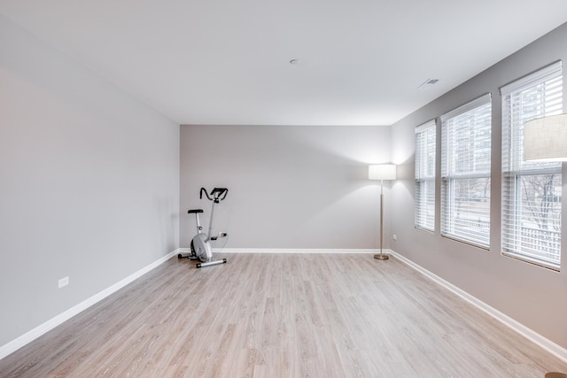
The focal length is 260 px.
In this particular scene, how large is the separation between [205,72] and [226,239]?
328 cm

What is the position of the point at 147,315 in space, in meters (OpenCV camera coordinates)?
(-1.38, 1.29, 2.69)

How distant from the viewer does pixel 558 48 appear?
2.07 metres

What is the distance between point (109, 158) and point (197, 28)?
6.59 feet

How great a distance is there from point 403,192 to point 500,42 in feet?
9.23

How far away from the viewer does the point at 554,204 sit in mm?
2133

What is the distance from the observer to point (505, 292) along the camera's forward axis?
2521 mm

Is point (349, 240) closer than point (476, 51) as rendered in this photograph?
No

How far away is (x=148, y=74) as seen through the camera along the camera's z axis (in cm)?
298

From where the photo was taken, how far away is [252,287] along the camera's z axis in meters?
3.45

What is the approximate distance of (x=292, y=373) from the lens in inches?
72.2

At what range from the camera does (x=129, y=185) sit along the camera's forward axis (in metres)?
3.63

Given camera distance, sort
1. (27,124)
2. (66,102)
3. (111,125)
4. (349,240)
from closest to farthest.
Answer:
(27,124)
(66,102)
(111,125)
(349,240)

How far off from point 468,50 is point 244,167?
3.87m

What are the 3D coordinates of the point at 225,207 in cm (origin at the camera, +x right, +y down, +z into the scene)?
(-115, 37, 526)

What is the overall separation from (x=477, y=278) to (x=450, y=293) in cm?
48

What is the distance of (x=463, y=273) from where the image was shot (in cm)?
310

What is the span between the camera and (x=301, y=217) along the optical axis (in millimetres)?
5273

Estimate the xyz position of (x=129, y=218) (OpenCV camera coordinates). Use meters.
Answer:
(-2.11, 0.40, 3.63)

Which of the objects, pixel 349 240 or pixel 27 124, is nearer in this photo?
pixel 27 124

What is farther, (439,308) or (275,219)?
(275,219)

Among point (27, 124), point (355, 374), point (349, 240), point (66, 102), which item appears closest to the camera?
point (355, 374)

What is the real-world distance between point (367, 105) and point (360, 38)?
6.23 feet
